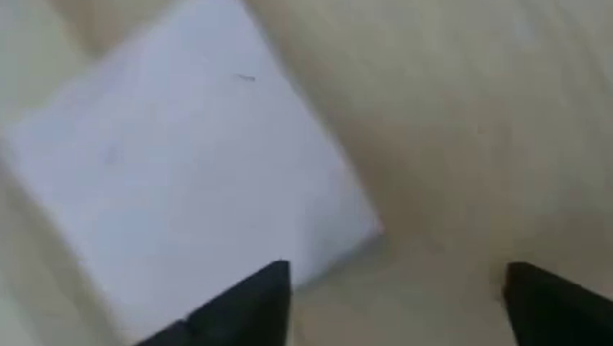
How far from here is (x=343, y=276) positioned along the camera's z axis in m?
0.119

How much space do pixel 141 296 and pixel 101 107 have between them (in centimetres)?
5.4

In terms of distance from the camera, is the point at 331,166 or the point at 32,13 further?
the point at 32,13

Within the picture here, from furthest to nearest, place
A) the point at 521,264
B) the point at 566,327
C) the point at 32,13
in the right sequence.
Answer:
the point at 32,13
the point at 521,264
the point at 566,327

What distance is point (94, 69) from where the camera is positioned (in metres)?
0.135

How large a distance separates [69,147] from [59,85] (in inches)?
0.68

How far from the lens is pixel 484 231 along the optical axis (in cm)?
10.9

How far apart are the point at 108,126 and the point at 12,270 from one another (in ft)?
0.180

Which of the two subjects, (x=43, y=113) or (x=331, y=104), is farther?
(x=43, y=113)

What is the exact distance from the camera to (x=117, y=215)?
0.444 feet

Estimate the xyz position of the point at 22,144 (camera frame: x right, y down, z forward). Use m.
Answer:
(-0.081, -0.008, 0.142)

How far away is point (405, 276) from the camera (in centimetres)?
11.5

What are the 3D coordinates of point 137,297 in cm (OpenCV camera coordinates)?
(-4.7, 3.6, 13.5)

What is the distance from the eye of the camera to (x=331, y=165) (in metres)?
0.119

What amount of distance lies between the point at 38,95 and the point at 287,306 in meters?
0.096

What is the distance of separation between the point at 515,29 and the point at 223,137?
0.077 metres

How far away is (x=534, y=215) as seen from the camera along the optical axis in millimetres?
106

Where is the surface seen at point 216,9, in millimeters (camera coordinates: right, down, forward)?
(-22, -42, 124)

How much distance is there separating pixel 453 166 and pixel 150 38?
0.282 ft

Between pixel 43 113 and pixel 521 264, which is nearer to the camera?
pixel 521 264

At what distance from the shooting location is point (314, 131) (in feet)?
0.391

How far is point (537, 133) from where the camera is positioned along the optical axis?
10.5 cm

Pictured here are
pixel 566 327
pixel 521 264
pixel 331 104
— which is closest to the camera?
pixel 566 327
